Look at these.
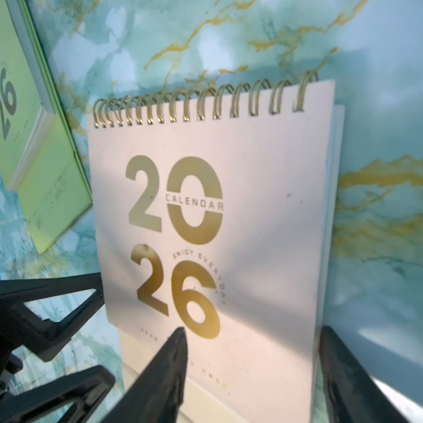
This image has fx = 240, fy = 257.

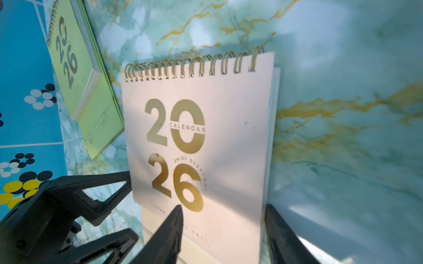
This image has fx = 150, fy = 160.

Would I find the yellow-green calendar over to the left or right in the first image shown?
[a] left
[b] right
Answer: a
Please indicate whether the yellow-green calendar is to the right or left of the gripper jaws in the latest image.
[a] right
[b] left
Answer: b
